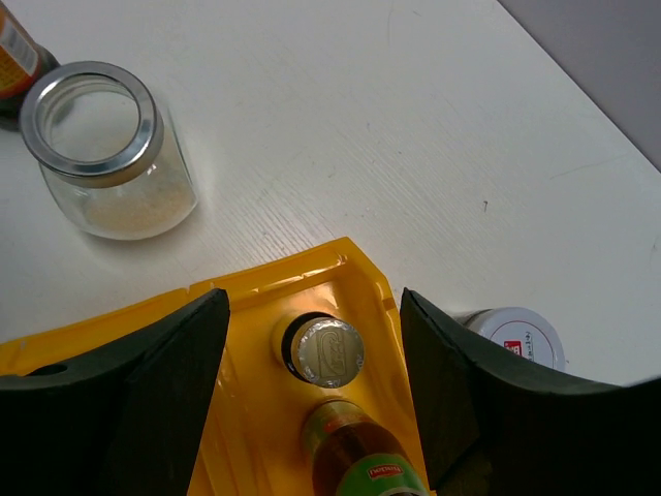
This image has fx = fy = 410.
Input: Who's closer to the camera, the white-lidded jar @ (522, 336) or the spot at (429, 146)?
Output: the white-lidded jar @ (522, 336)
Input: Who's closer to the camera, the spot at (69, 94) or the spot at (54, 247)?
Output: the spot at (69, 94)
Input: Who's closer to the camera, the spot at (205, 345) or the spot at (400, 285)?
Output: the spot at (205, 345)
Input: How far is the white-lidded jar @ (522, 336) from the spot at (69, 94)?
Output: 11.5 inches
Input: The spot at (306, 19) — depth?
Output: 14.3 inches
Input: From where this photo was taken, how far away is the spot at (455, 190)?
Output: 14.0 inches
